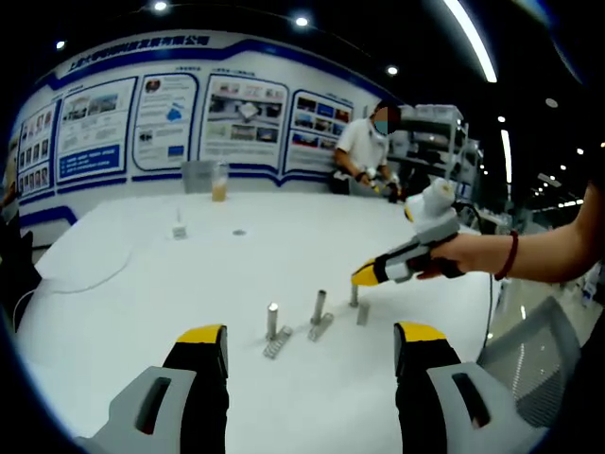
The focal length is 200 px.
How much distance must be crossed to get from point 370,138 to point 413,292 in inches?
56.84

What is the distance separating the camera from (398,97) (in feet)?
9.265

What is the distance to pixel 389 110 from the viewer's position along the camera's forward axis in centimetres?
130.4

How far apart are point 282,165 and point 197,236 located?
2028mm

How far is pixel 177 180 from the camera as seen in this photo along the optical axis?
1.761 metres

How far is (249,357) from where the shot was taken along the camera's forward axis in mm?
203

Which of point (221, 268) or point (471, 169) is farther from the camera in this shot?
point (471, 169)

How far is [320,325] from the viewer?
27.1cm

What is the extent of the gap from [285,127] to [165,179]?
1494mm

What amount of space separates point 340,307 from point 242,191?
7.096 ft

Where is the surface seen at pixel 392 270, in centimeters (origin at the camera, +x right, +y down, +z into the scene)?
(11.6, 5.2, 25.2)

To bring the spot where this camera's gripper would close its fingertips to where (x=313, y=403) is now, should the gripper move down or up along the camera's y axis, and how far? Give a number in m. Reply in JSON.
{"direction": "down", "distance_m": 0.125}

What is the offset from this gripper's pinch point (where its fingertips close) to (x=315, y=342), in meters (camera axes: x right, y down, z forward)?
(0.007, 0.092, 0.127)

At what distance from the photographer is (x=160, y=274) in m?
0.305

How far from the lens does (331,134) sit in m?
2.486

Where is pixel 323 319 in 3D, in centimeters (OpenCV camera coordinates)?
(2.5, 13.3, 28.4)

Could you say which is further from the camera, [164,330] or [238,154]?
[238,154]

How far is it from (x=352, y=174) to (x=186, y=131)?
1696 millimetres

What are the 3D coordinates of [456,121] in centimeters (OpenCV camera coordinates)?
(168.8, -125.0, 154.8)

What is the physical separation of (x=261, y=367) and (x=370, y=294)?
0.810ft

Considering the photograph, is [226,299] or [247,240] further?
[247,240]

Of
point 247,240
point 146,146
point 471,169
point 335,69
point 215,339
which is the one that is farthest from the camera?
point 471,169

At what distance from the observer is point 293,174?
246.6 centimetres

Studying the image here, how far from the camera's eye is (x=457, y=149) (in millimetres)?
2449

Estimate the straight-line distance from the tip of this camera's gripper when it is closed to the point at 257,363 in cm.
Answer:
14.3

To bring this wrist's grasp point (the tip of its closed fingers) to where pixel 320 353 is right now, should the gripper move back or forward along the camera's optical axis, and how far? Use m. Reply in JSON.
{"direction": "forward", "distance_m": 0.111}

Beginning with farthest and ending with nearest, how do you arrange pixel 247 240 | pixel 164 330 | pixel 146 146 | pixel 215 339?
pixel 146 146 > pixel 247 240 > pixel 164 330 > pixel 215 339
